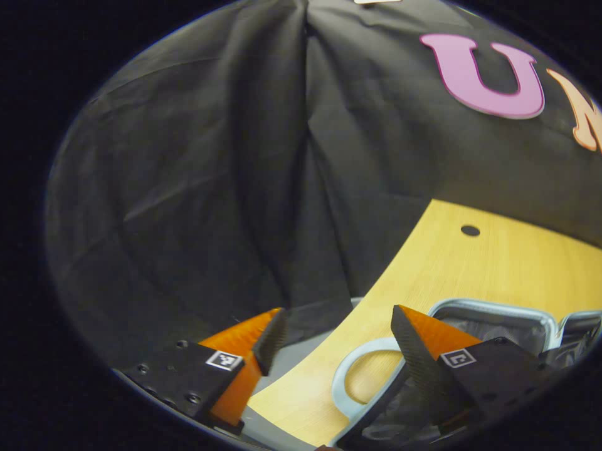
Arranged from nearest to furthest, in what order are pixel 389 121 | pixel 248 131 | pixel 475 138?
pixel 475 138 → pixel 389 121 → pixel 248 131

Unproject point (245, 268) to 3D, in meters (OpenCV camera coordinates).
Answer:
(-0.189, 0.159, 0.640)

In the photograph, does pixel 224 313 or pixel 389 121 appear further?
pixel 224 313

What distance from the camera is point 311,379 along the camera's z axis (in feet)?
0.64

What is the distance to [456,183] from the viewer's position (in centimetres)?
36.0

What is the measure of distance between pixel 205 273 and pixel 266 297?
0.835 feet

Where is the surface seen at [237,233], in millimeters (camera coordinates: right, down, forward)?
(-199, 29, 603)

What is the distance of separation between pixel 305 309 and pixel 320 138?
74.5cm

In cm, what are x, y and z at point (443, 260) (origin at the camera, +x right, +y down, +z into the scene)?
(27.6, 7.9, 31.5)

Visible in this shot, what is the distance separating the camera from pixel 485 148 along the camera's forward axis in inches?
9.89

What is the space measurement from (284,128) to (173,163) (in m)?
0.35

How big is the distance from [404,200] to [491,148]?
0.29 m

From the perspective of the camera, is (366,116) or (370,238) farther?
(370,238)

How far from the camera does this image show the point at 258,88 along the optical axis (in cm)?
46.8

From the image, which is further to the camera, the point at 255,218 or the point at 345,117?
the point at 255,218

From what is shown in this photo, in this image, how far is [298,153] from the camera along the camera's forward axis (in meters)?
0.59

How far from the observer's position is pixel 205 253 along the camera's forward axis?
56.9 cm

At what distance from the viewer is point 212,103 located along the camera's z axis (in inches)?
17.31

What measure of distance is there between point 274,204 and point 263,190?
6.4cm

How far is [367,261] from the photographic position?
74.5 cm

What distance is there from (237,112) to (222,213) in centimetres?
34.9

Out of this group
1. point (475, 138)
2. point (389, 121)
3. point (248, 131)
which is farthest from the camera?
point (248, 131)

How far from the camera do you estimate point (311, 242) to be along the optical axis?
2.283 feet
